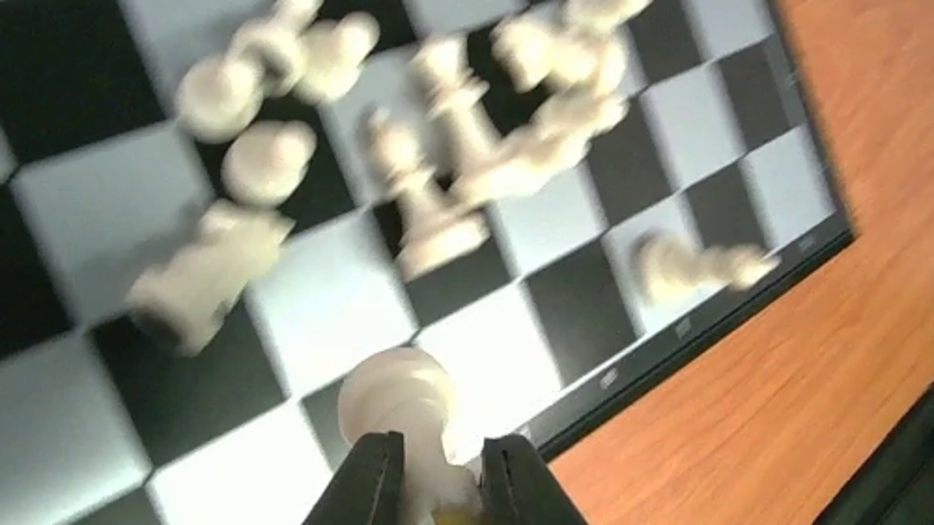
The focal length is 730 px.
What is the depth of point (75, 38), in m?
0.142
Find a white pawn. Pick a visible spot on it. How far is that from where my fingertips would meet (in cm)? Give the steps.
Where the fingertips would meet: at (445, 480), depth: about 9.5 cm
White pawn: at (264, 165), depth: about 15.0 cm
Ahead = object depth - fingertip depth = 15.0 - 9.5 = 5.5 cm
Right of the fingertips: about -3.6 cm
Down from the fingertips: about -4.5 cm
Total distance = sqrt(ahead^2 + right^2 + down^2) = sqrt(5.5^2 + (-3.6)^2 + (-4.5)^2) = 8.0 cm
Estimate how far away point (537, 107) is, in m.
0.192
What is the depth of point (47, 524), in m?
0.132
